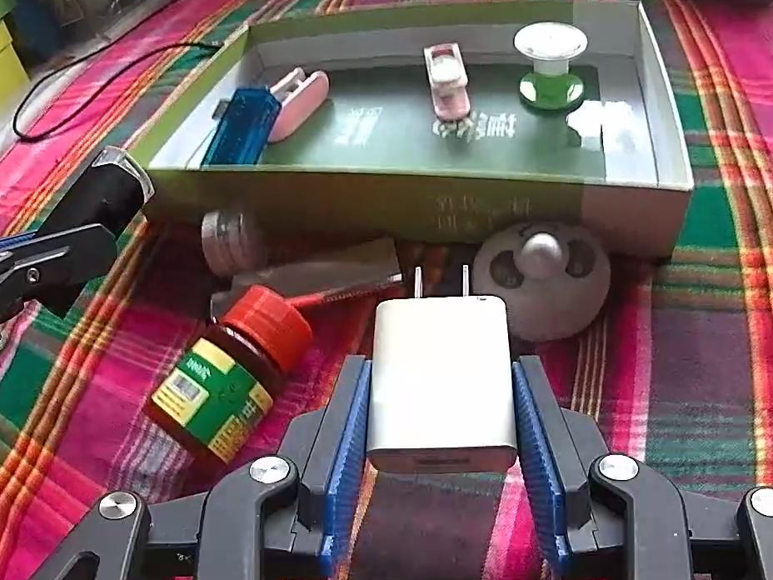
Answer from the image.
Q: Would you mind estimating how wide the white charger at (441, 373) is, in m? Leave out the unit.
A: 0.032
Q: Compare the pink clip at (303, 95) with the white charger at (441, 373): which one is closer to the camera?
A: white charger
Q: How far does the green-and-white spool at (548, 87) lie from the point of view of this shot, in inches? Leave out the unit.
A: 9.5
